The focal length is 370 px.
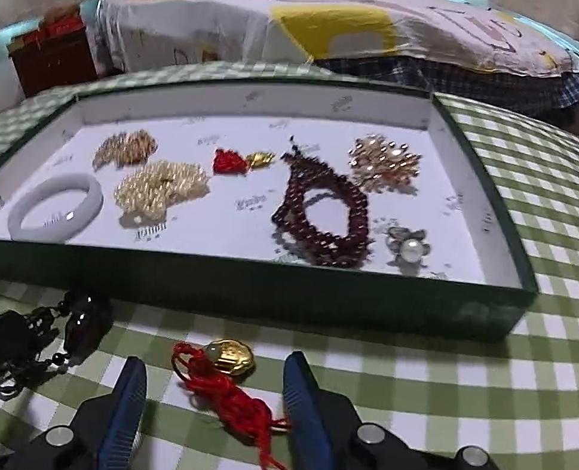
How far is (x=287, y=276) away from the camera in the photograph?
0.129 metres

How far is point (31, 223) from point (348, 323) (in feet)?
0.679

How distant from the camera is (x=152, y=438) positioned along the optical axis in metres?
0.110

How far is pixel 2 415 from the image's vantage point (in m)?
0.105

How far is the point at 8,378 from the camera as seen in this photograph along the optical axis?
118 millimetres

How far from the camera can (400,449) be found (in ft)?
0.227

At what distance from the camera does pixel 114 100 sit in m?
0.301

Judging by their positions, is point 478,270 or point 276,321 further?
point 478,270

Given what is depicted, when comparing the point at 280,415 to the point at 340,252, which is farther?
the point at 340,252

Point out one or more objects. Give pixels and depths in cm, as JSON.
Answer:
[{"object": "gold charm", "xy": [231, 392], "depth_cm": 11.7}]

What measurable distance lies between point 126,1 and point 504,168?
5.880 ft

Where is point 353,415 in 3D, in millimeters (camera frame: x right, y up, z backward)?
(18, -45, -86)

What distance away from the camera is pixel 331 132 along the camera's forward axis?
27.9 centimetres

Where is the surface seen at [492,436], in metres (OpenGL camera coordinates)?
(0.085, -0.073, -0.112)

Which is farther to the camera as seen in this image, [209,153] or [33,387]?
[209,153]

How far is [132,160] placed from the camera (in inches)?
9.73

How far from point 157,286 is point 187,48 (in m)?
0.744

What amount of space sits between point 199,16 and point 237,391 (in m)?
0.719
